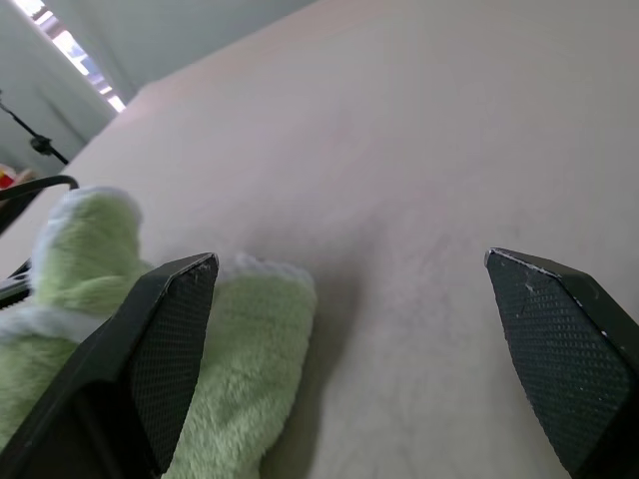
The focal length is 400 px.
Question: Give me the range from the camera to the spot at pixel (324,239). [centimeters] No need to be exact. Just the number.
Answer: 23

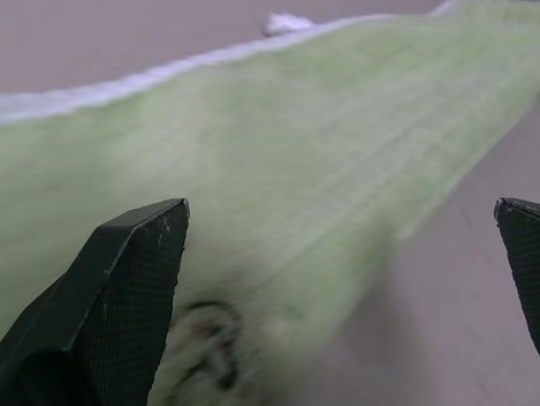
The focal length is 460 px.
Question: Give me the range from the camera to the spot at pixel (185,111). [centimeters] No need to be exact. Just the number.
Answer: 17

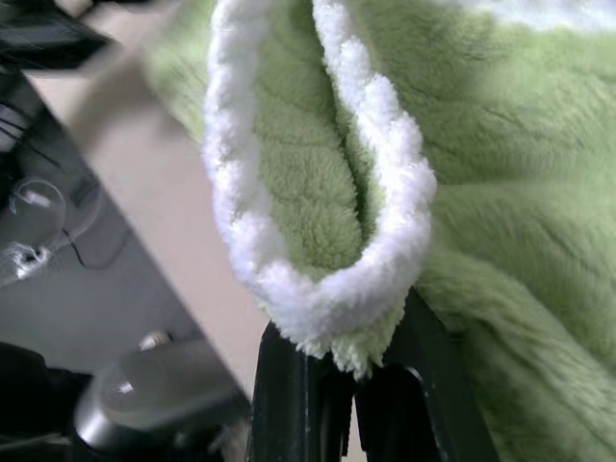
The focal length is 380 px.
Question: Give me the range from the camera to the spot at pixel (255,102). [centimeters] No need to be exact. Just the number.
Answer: 7

